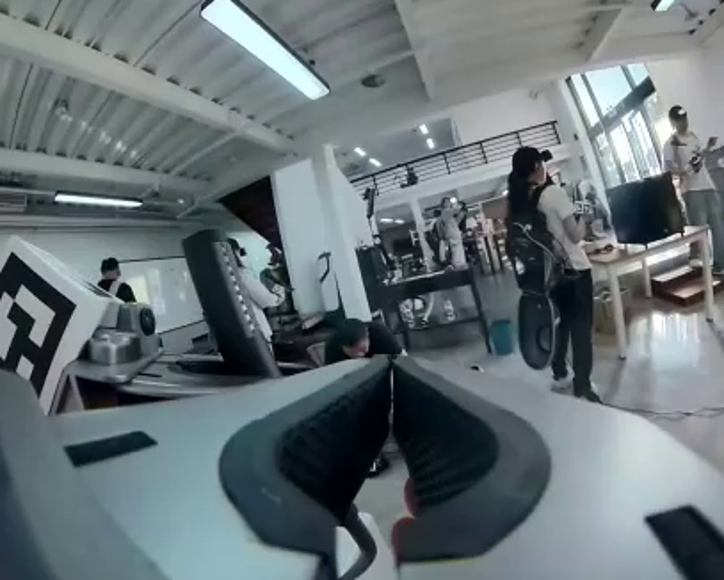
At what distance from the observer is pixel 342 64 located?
5.920 feet

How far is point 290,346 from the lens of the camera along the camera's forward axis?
11.762ft

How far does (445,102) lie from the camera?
90.28 inches

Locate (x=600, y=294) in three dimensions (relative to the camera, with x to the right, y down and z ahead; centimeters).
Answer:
(217.7, 15.2, 197.6)

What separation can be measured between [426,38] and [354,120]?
1285mm

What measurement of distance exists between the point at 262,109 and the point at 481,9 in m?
2.226

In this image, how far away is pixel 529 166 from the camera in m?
1.181

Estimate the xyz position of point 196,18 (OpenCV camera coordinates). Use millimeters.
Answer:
(-1126, -1601, 1030)

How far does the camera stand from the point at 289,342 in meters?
3.588

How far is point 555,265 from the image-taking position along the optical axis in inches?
50.15

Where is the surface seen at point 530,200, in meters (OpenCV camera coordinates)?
(0.918, -0.457, 1.231)

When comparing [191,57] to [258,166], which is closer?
[191,57]

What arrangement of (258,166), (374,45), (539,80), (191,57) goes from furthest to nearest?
(258,166) > (539,80) > (374,45) > (191,57)

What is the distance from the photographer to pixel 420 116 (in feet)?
8.117

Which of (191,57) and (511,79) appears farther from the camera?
(511,79)

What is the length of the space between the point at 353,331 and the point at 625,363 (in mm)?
1869

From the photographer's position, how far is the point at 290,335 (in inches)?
144.20

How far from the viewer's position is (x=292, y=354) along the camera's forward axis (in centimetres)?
360.7

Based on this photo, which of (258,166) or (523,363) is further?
(258,166)

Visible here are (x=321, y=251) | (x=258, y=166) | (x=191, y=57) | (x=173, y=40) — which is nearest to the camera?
(x=173, y=40)

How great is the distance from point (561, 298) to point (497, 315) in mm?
1431

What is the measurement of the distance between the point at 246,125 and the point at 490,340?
3.196 m

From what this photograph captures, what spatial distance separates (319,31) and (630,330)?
3451 millimetres
